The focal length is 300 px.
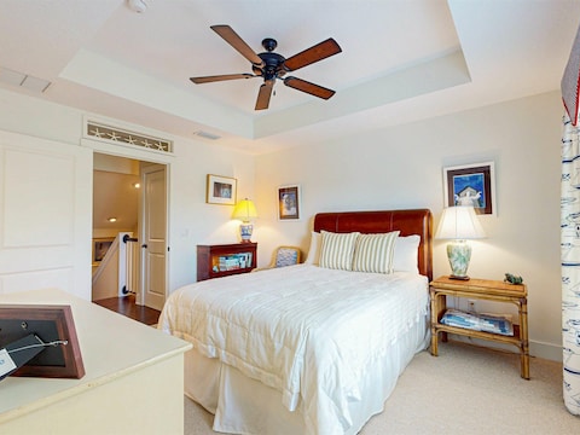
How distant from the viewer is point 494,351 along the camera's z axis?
272 cm

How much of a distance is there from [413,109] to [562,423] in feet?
8.84

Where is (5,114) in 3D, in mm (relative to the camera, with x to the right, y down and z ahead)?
(-2483, -903, 2741)

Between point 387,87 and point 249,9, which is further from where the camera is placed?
point 387,87

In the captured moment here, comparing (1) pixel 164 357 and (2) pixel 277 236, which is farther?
(2) pixel 277 236

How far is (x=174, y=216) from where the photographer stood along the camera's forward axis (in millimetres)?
4015

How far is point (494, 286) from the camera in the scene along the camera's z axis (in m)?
2.41

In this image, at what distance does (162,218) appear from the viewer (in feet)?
14.7

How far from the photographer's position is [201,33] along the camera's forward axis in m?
2.38

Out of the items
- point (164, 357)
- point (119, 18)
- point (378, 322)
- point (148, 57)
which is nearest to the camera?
point (164, 357)

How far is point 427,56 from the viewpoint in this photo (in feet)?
8.65

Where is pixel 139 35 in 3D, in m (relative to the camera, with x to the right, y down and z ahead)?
(-1.18, -1.43, 2.42)

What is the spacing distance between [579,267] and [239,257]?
3619 millimetres

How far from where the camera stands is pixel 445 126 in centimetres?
314

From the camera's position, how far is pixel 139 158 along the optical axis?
12.1 feet

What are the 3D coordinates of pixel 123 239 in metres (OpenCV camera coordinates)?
(-2.85, 0.39, 5.33)

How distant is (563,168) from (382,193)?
5.91 ft

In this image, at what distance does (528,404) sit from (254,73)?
120 inches

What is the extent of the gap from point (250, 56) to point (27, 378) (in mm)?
2052

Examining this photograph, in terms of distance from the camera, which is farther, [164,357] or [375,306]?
[375,306]

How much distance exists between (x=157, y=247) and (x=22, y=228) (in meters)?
1.90

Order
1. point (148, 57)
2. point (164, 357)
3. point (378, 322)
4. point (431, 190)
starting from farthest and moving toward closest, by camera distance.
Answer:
point (431, 190), point (148, 57), point (378, 322), point (164, 357)

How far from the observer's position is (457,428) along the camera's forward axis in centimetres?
174
